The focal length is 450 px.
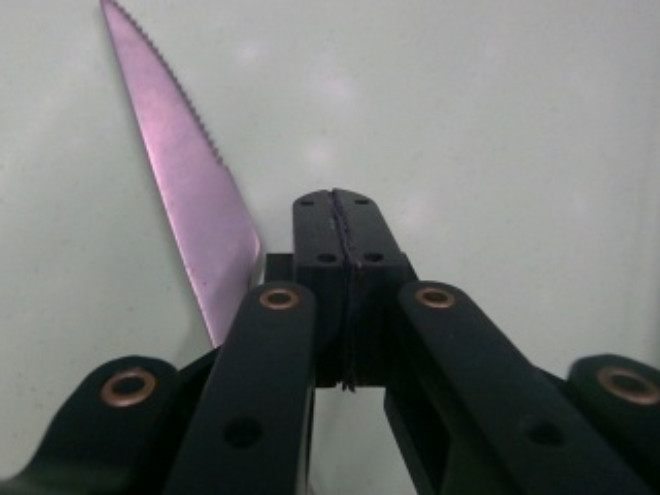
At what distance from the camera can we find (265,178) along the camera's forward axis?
134 mm

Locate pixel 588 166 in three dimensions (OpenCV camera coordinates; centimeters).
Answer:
(9.0, -2.9, 16.3)

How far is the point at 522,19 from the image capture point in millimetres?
182

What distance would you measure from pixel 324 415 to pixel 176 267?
55mm

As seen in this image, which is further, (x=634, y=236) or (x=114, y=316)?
(x=634, y=236)

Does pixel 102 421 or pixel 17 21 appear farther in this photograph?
pixel 17 21

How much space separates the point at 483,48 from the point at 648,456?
157mm

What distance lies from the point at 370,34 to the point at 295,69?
33 mm

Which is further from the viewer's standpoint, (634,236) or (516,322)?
(634,236)

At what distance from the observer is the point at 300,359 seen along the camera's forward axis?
60mm

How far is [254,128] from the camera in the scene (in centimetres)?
13.9

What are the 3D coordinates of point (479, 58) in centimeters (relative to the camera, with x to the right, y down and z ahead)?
(5.5, -7.0, 17.0)

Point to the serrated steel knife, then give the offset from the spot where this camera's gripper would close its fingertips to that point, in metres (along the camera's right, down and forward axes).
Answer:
[190,186], offset (-0.038, -0.013, 0.020)

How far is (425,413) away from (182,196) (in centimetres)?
8.9

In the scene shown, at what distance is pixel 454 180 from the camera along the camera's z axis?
0.488ft

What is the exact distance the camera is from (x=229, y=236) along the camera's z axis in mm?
117

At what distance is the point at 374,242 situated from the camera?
0.284ft

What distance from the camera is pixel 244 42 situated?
0.15 meters
